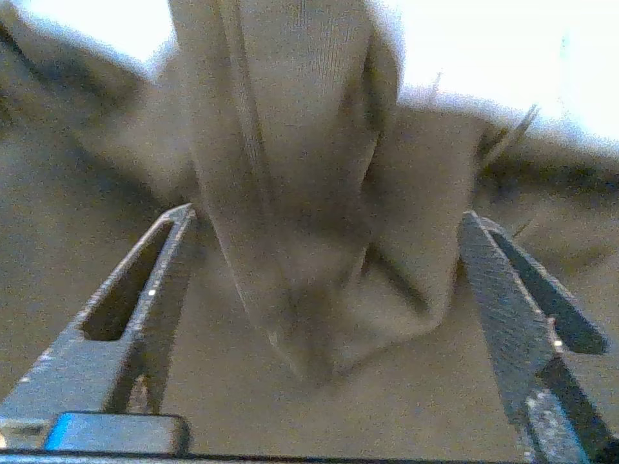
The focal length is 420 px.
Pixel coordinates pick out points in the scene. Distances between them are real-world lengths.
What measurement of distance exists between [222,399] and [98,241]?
0.124 meters

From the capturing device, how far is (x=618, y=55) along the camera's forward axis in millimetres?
248

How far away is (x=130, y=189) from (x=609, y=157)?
11.16 inches

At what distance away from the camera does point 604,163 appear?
0.237m

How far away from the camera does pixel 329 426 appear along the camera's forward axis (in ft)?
0.727

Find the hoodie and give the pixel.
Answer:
(298, 162)

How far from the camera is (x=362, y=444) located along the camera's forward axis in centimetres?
21.7

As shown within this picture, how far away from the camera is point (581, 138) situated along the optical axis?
0.238 meters

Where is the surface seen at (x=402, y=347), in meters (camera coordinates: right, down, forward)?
(0.050, 0.063, 0.228)

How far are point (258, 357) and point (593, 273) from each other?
0.190m

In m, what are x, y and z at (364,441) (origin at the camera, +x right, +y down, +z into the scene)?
(0.029, 0.109, 0.217)

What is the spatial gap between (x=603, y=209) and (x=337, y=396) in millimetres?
182

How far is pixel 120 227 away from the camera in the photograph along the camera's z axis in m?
0.257

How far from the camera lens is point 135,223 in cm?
25.6

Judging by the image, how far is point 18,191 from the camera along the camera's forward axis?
261 millimetres
